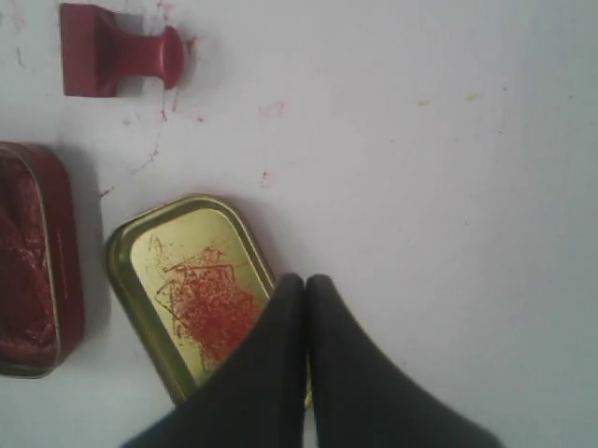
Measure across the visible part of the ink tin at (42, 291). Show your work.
Actual size ≈ 12.9 cm
Edge pixels: (42, 146), (42, 376)
Apparent size = 376 - 146 = 230 px
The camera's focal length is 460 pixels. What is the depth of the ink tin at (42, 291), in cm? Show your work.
Depth = focal length · actual size / apparent size = 460 · 12.9 / 230 = 25.8 cm
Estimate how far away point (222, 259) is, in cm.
24.0
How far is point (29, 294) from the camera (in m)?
0.257
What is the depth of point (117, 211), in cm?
24.7
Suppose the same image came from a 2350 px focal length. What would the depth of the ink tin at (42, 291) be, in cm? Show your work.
Depth = focal length · actual size / apparent size = 2350 · 12.9 / 230 = 131.8 cm
